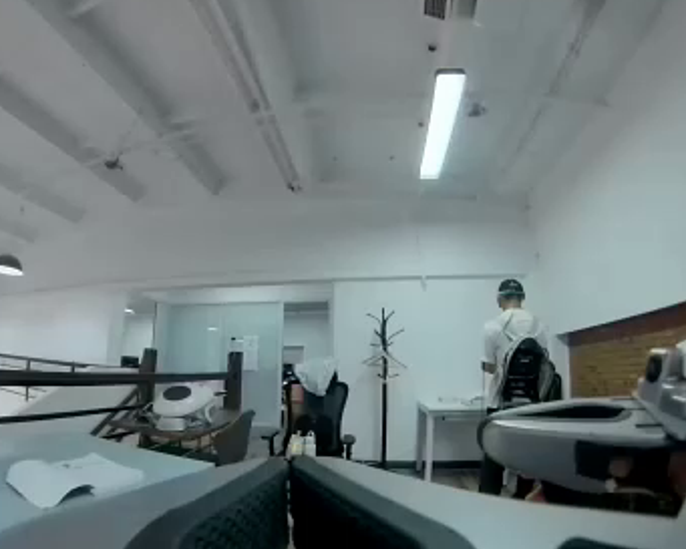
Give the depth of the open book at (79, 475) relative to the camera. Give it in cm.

53.2 centimeters

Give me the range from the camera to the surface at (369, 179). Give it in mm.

3999 millimeters

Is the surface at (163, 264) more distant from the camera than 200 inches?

No

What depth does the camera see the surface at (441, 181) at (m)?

3.921 meters

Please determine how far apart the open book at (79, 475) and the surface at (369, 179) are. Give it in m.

4.046 meters

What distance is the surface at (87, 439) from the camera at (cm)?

90.6 centimeters

